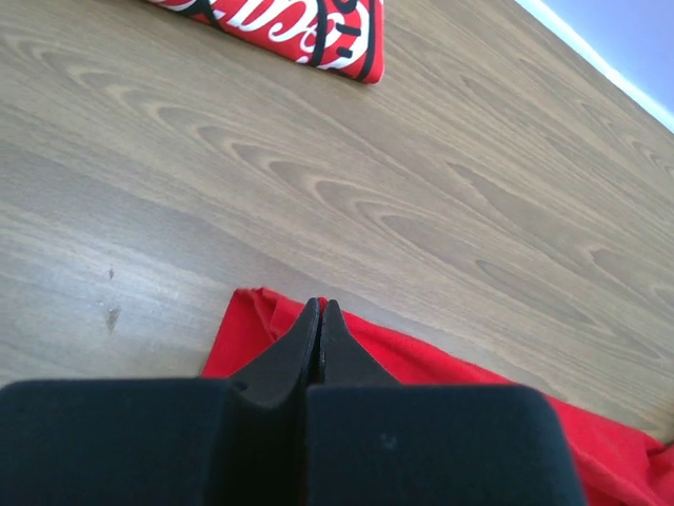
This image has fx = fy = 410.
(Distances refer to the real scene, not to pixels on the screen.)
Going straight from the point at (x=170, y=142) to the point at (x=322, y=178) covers 10.5 cm.
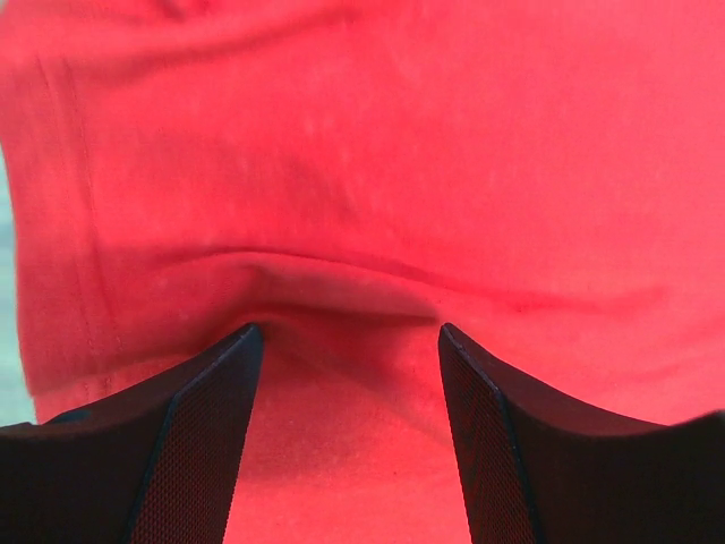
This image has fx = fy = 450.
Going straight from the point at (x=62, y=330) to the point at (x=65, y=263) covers 2.1 cm.
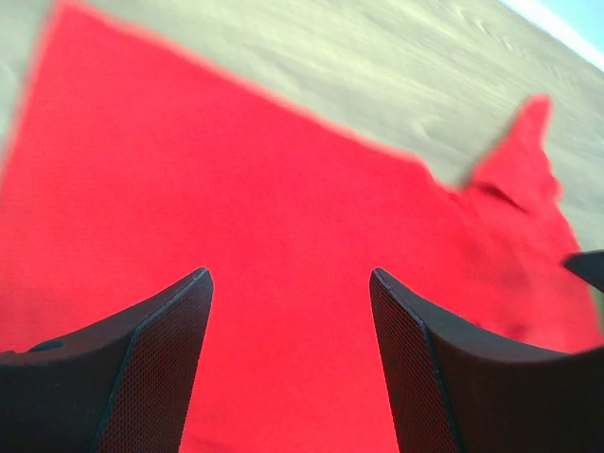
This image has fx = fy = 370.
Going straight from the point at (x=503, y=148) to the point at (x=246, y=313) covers 35.8 cm.
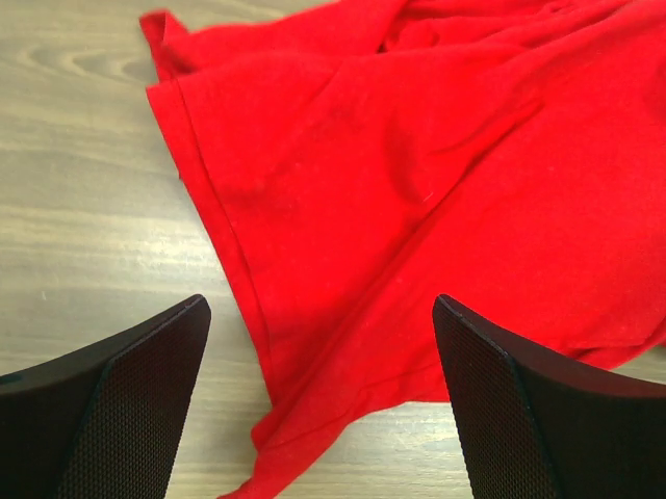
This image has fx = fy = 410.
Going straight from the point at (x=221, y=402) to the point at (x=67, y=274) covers 11.2 cm.
